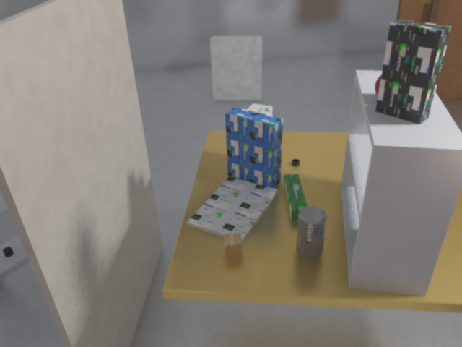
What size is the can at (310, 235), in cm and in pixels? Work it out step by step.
True span ≈ 13.2 cm
Edges: (309, 260), (313, 206)
Apparent span = √((313 − 309)² + (260 − 206)²) = 54 px
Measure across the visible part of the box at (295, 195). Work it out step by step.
True span ≈ 5.1 cm
Edges: (286, 198), (303, 194)
Apparent span = √((303 − 286)² + (198 − 194)²) = 17 px
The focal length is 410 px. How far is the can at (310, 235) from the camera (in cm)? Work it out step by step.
Depth = focal length × true span / apparent span = 410 × 13.2 / 54 = 100.2 cm
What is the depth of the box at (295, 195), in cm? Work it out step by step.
Depth = focal length × true span / apparent span = 410 × 5.1 / 17 = 123.0 cm
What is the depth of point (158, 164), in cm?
264.2
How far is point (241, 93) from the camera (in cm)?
344.3
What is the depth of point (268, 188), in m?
1.25
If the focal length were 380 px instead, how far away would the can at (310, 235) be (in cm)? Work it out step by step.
Depth = focal length × true span / apparent span = 380 × 13.2 / 54 = 92.9 cm
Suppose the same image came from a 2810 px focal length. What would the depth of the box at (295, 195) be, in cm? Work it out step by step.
Depth = focal length × true span / apparent span = 2810 × 5.1 / 17 = 843.0 cm
